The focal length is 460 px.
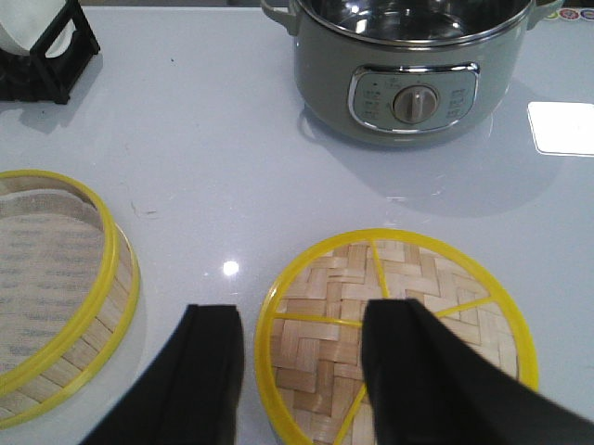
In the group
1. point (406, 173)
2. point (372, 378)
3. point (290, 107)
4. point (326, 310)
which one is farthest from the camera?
point (290, 107)

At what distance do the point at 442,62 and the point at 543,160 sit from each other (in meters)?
0.182

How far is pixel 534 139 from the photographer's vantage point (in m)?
0.518

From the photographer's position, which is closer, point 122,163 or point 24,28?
point 122,163

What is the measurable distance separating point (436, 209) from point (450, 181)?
0.043 m

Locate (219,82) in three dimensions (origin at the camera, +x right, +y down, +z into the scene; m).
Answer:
(-0.099, -0.173, 0.610)

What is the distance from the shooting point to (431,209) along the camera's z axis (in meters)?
0.468

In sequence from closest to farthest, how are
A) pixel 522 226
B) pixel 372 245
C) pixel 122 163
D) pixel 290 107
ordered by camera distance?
pixel 372 245, pixel 522 226, pixel 122 163, pixel 290 107

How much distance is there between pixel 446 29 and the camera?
0.554 meters

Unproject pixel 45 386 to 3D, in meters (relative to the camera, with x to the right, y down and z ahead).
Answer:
(-0.187, 0.132, 0.348)

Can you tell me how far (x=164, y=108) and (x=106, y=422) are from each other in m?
0.554

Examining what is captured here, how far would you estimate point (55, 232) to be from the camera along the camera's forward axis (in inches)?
17.21

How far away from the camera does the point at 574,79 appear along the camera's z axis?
57.4cm

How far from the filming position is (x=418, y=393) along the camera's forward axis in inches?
3.23

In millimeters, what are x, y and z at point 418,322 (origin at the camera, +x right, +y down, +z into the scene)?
(27, 24, 101)

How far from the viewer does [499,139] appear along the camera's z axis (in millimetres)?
520

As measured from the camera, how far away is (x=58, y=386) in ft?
1.176

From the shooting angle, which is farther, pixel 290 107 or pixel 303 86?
pixel 290 107

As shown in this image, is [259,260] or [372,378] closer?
[372,378]

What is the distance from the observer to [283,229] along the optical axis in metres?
0.464

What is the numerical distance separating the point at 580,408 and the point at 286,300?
9.46 inches

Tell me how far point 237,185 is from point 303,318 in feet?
0.605

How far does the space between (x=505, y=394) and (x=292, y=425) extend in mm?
290
